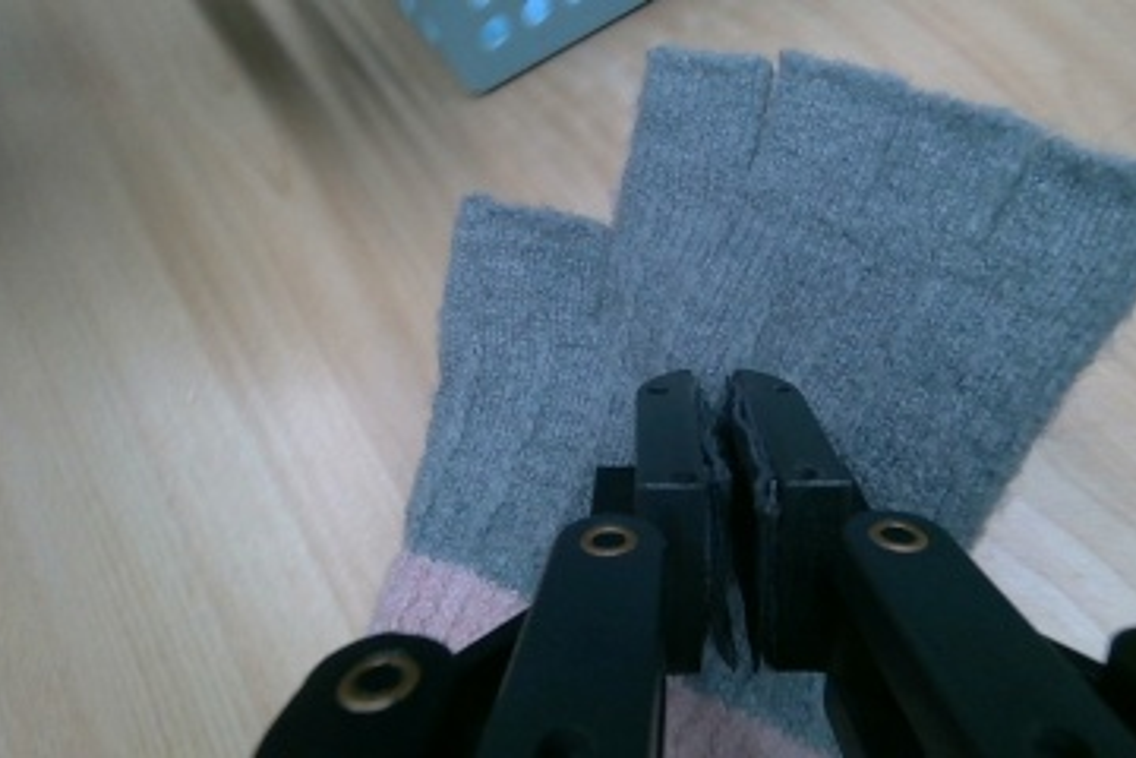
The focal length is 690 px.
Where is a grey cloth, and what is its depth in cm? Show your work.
Position in the image: (885, 247)
Edge pixels: (450, 288), (1063, 389)
Span in the image = √((1063 - 450)² + (389 - 288)²) = 621 px
Physical span ≈ 9.2 cm
Distance from the camera = focal length · physical span / span in the image = 690 · 9.2 / 621 = 10.2 cm
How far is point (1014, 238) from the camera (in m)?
0.100
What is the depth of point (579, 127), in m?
0.222
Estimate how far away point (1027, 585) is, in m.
0.171
